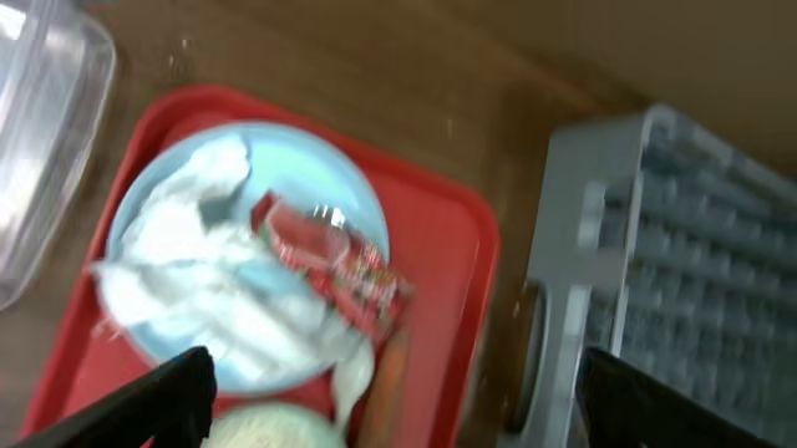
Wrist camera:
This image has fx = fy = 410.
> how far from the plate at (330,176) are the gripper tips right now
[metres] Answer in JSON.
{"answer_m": 0.232}
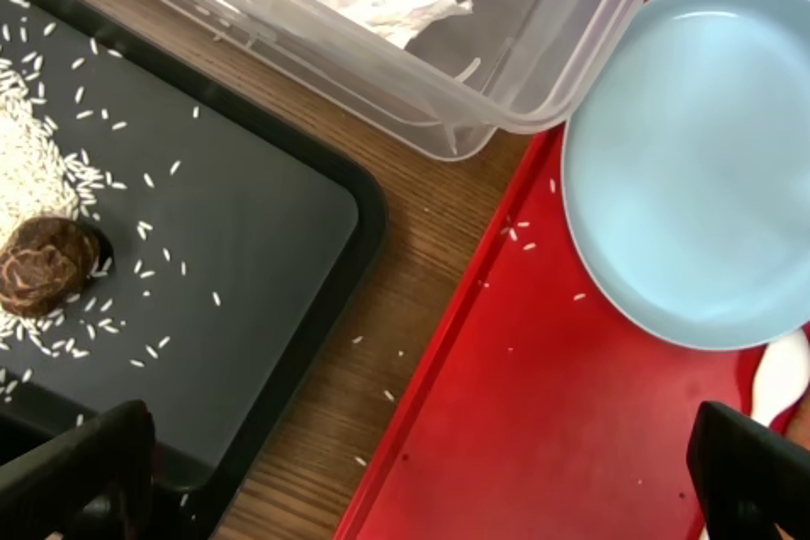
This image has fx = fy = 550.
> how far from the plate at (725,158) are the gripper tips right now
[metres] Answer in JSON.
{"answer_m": 0.264}
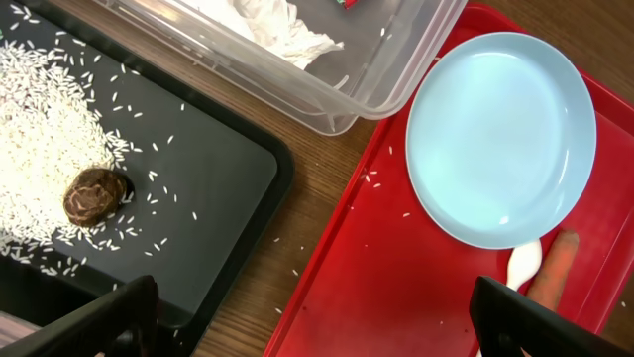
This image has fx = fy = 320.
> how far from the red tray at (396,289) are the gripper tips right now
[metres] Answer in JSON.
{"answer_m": 0.217}
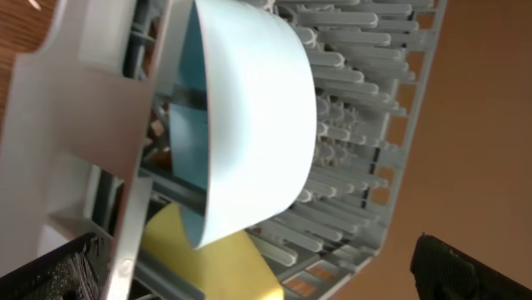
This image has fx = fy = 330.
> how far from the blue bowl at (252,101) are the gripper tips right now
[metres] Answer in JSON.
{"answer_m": 0.047}
